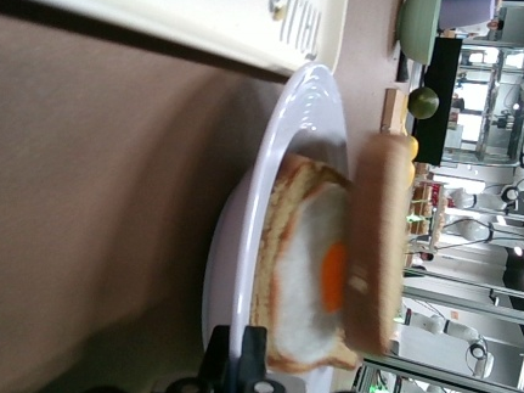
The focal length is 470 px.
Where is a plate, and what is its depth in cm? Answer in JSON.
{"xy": [305, 125], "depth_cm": 21.8}
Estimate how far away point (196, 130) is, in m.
0.176
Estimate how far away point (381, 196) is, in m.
0.211
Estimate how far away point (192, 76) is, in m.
0.166
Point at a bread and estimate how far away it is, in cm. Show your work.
Position in the image: (305, 217)
Edge pixels: (294, 154), (306, 372)
Size in pixels = sqrt((306 - 294)^2 + (372 - 154)^2) = 218 px
Real size: about 10.3 cm
Depth = focal length * real size / size in pixels = 470 * 10.3 / 218 = 22.2 cm
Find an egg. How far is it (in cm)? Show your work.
Position in the image: (310, 264)
Edge pixels: (305, 360), (314, 189)
Size in pixels = sqrt((314 - 305)^2 + (360 - 189)^2) = 171 px
Real size: about 8.0 cm
Depth = focal length * real size / size in pixels = 470 * 8.0 / 171 = 22.0 cm
